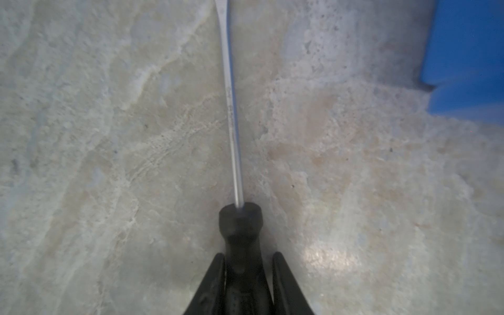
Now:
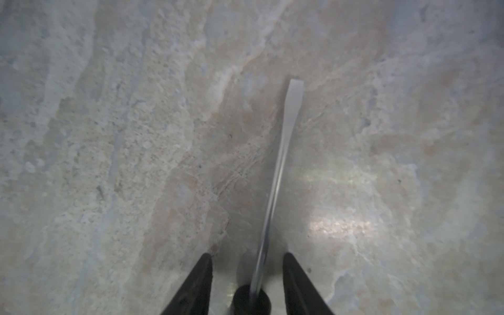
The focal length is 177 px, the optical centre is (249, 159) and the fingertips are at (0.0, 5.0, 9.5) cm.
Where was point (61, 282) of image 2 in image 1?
out of view
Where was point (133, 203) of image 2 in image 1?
[47, 180]
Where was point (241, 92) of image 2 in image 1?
[158, 89]
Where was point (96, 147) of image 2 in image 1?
[18, 121]
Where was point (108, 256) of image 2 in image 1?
[13, 234]
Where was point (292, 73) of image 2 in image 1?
[203, 78]
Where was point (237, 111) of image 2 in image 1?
[153, 105]
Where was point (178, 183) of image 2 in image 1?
[93, 165]
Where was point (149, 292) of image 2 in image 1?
[50, 279]
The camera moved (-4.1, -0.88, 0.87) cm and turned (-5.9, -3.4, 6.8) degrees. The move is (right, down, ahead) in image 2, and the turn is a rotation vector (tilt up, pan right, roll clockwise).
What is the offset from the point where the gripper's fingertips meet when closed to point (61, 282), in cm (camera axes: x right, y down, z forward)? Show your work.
Match in image 1: out of view, so can't triangulate
Depth ~ 11.1 cm
Right of the camera ~ -11.9 cm
Down from the camera ~ 7.3 cm
From the fingertips = (right, down, depth) - fingertips = (-11.9, 7.3, 11.1) - (0.0, 5.0, 9.5) = (-11.9, 2.3, 1.6) cm
If I closed now, would that point be between the fingertips? no
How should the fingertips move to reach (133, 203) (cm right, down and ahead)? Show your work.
Match in image 1: (47, 180)
Lens distortion: small
With the camera's turn undone = (47, 180) rotated by (5.9, 3.4, -6.8) degrees = (74, 182)
Shift in x = 74 - 133 = -59 px
Pixels from centre = 74 - 249 = -175 px
Depth = (focal length * move right - pixels from centre * move ahead) / shift = (177 * (-4.1) - (-175) * 0.87) / (-59) = (-725.7 - (-152.25)) / (-59) = -573.45 / (-59) = 9.7 cm
Right of the camera = (x - centre x) * depth / focal length = (133 - 249) * 9.7 / 177 = -6.4 cm
Down from the camera = (y - centre y) * depth / focal length = (203 - 159) * 9.7 / 177 = 2.4 cm
From the fingertips = (right, down, depth) - fingertips = (-6.4, 2.4, 9.7) - (0.0, 5.0, 9.5) = (-6.4, -2.6, 0.2) cm
If I closed now, would that point be between the fingertips? no
